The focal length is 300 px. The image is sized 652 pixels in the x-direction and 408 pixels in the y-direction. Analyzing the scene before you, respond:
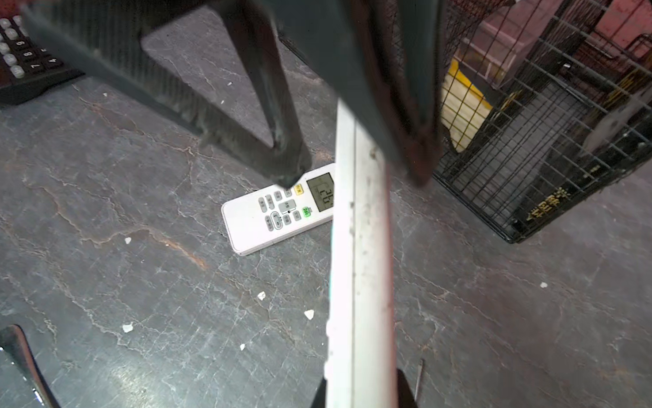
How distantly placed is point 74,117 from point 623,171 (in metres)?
0.529

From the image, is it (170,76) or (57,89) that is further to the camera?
(57,89)

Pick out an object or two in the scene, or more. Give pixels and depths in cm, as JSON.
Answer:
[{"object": "remote control", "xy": [272, 215], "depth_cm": 30.3}]

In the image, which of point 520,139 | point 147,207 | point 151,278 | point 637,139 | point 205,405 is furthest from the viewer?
point 520,139

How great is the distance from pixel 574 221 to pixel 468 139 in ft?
0.517

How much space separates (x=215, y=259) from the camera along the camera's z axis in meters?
0.303

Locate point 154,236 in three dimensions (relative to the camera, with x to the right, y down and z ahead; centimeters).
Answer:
(-16.7, 3.2, 31.4)

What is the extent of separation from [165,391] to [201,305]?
0.068m

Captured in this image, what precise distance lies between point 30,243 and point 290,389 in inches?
11.07

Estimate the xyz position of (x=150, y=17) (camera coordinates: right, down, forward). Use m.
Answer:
(-0.046, -0.046, 0.088)

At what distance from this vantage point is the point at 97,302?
0.288m

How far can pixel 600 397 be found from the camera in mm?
237

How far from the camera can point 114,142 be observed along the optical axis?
0.365m

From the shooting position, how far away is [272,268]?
0.974ft

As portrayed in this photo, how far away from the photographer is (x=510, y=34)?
24.6cm

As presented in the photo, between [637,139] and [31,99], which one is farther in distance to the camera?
[31,99]

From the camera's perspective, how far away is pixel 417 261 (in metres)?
0.296

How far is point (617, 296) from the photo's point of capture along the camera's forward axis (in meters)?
0.275
